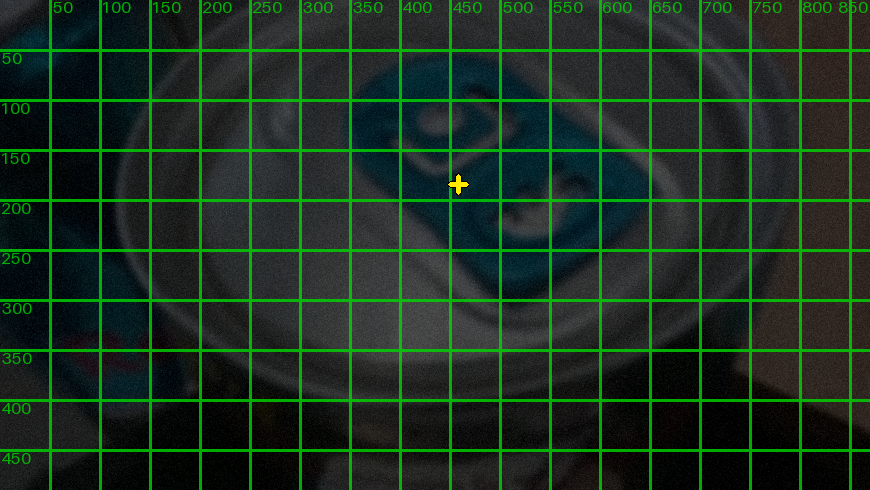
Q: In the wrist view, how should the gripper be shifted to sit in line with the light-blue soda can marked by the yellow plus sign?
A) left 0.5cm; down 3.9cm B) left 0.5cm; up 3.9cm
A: B)
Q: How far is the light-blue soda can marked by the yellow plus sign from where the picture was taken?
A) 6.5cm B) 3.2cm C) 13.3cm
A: A)
